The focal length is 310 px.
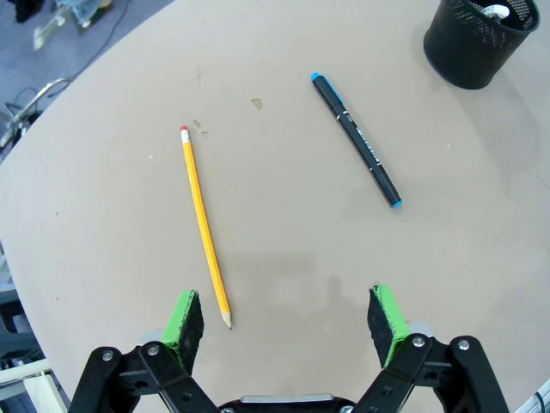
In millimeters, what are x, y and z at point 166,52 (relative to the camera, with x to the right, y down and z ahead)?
(-115, -167, 287)

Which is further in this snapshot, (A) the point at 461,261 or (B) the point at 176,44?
(B) the point at 176,44

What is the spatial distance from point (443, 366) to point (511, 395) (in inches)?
9.72

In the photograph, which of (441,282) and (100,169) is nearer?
(441,282)

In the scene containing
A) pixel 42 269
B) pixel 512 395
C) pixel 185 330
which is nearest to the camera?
pixel 185 330

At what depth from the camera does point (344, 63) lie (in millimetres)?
259

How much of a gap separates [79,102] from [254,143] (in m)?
0.224

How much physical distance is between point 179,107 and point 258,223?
136 millimetres

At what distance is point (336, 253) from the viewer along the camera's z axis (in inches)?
9.54

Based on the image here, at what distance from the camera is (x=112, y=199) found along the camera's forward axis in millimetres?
277

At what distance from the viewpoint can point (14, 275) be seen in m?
0.293

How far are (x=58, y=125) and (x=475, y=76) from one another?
44.5cm

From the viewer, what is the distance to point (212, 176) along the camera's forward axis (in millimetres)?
264

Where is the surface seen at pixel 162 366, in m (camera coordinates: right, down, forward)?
(-0.035, 0.048, 0.084)

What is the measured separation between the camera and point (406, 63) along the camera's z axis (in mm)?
250

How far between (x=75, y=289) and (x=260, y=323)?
0.662 feet

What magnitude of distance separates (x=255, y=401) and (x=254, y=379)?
18.9cm

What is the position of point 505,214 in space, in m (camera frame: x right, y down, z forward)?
(0.205, 0.003, 0.223)

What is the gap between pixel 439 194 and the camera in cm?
23.4

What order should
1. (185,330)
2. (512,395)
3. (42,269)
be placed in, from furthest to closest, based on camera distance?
(42,269) > (512,395) > (185,330)

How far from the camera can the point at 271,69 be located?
26.8cm

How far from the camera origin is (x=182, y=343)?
105 millimetres

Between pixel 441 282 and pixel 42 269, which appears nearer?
pixel 441 282
